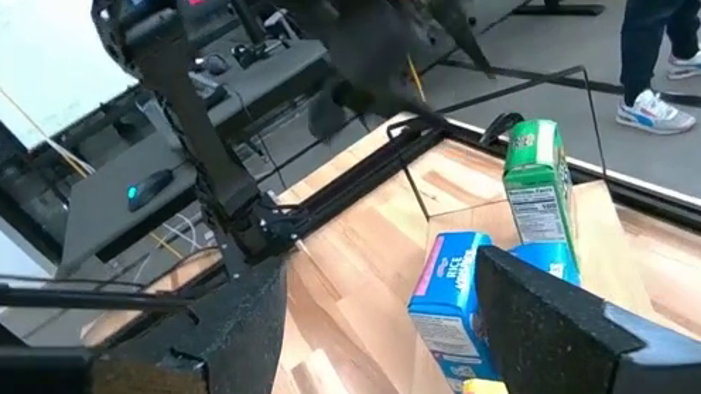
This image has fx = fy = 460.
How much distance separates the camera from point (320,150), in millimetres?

About 3056 mm

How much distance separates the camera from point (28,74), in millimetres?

About 2868 mm

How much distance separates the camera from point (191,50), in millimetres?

About 510 mm

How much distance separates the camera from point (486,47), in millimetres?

About 3345 mm

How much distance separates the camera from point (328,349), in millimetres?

About 544 mm

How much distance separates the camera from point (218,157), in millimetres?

About 607 mm

